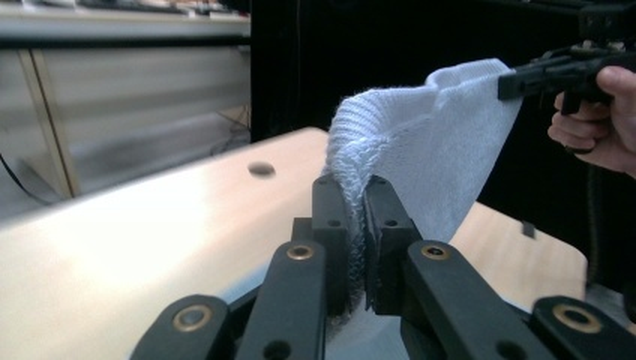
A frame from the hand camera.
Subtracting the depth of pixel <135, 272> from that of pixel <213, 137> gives 1.78 meters.
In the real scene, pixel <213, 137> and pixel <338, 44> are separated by 1.11 meters, point to point.
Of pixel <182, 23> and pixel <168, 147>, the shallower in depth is pixel <182, 23>.
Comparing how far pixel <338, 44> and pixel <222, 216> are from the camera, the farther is pixel <338, 44>.
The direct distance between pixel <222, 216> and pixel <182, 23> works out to 1.34 meters.
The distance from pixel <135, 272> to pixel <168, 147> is 1.74 meters.
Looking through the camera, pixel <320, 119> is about 1.63 meters away.
